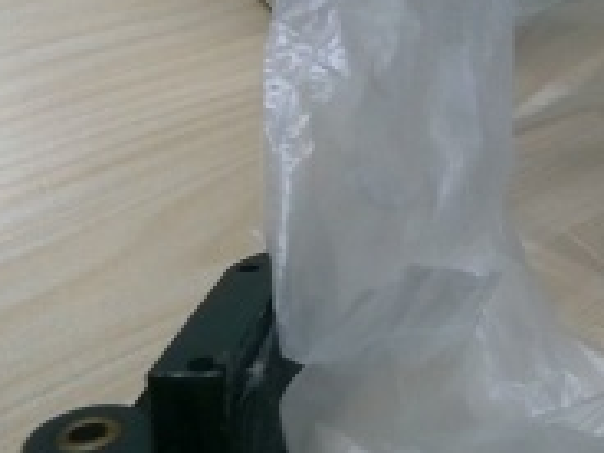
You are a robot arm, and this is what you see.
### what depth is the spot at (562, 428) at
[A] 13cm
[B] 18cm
B

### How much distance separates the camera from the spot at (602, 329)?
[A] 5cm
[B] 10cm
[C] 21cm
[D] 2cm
C

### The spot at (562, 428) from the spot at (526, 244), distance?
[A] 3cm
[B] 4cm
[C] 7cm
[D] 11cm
C

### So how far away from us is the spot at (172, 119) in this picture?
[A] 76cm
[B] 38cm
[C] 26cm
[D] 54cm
C

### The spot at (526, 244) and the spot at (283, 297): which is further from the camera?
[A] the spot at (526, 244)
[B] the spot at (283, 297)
A

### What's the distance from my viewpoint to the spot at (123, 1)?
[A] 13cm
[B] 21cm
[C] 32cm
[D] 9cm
C

